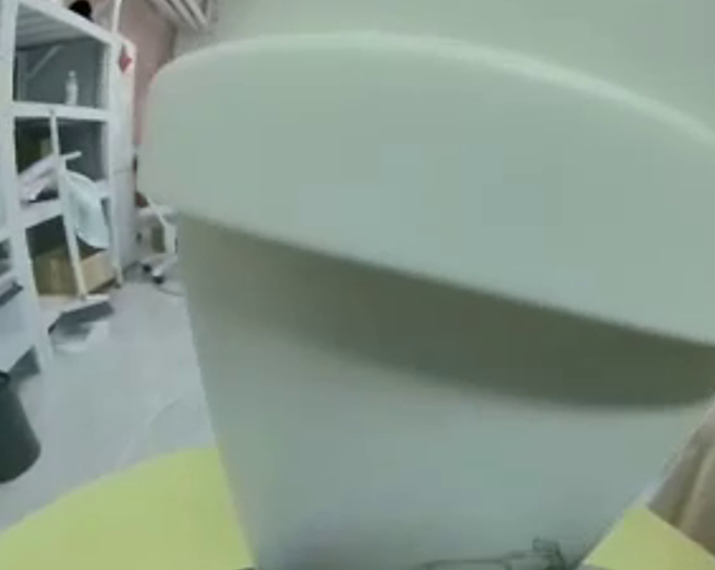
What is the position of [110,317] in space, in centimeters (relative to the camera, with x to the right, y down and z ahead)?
(-119.1, 11.0, 171.7)

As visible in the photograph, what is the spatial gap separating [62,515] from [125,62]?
2788mm

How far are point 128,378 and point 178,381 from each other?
0.21 meters

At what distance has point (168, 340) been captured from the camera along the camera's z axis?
5.700 ft

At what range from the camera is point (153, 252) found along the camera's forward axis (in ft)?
9.26

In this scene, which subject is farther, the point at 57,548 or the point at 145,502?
the point at 145,502

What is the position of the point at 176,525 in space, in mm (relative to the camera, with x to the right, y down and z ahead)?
(-100, 121, 168)

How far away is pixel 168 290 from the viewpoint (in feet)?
7.63

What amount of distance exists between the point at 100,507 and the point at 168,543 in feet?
0.16

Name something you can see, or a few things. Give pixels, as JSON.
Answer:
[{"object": "white bottle", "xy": [419, 497]}, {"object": "broad lid", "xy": [495, 92]}]

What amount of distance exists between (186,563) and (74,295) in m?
1.90

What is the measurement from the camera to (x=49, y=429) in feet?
3.44

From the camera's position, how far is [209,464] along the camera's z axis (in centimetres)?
21.2

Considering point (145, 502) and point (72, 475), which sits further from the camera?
point (72, 475)

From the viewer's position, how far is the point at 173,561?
146 millimetres

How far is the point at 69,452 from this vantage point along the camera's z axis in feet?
3.20

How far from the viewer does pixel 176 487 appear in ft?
0.63
